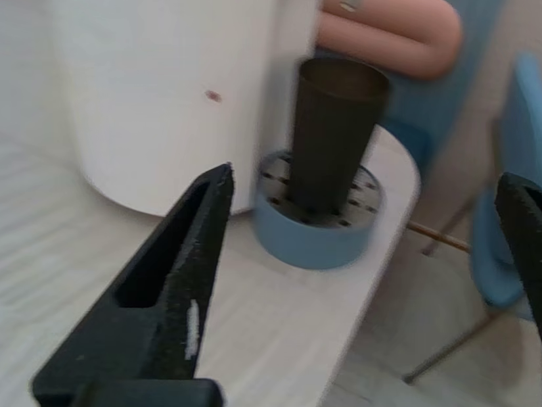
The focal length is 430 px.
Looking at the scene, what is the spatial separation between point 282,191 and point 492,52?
1.072m

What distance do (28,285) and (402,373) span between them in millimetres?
1035

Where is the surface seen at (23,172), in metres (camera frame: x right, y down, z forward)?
(-0.243, -0.031, 0.459)

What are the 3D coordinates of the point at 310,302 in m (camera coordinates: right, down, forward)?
(0.034, 0.082, 0.359)

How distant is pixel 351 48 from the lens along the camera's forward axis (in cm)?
120.0

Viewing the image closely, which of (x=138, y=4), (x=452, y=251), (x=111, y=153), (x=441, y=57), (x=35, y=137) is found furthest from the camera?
(x=452, y=251)

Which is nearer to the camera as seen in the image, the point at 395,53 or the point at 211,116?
the point at 211,116

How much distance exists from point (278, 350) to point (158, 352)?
26.0 centimetres

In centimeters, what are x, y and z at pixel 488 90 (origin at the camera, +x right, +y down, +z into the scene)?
(65.3, -34.1, 121.4)

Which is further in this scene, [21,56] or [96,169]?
[21,56]

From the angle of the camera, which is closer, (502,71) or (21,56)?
(21,56)

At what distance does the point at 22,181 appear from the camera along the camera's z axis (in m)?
0.450

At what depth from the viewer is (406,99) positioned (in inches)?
51.69

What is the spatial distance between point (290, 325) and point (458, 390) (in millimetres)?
1008

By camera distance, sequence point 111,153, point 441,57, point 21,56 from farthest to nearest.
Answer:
point 441,57
point 21,56
point 111,153

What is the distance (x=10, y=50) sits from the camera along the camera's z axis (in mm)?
661

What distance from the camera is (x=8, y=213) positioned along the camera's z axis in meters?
0.414

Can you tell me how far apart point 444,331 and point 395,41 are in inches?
34.12

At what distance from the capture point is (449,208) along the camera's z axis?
1.481 m

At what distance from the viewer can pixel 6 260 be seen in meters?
0.373

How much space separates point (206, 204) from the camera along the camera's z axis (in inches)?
4.45

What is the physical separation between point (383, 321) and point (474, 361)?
28.4 cm

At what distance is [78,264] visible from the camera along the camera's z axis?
374mm
